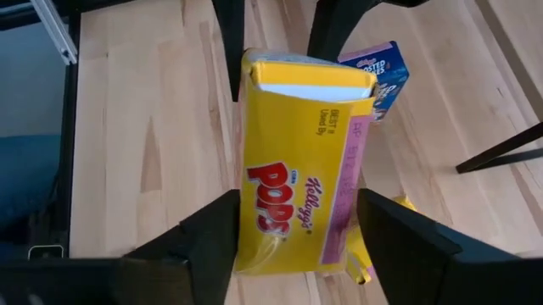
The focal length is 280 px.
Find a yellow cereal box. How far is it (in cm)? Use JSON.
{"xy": [310, 98], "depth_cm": 7.3}
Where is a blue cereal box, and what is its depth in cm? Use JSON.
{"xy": [377, 59], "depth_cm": 26.4}
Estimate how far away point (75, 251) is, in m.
0.365
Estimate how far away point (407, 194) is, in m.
0.346
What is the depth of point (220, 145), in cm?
39.0
